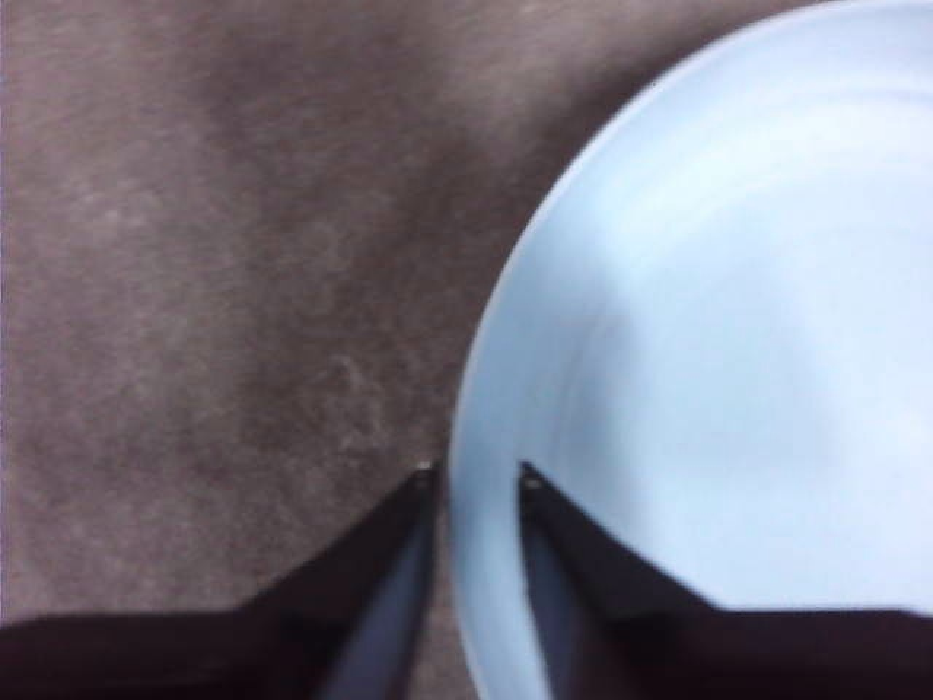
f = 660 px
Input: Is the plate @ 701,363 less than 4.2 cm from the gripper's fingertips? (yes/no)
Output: No
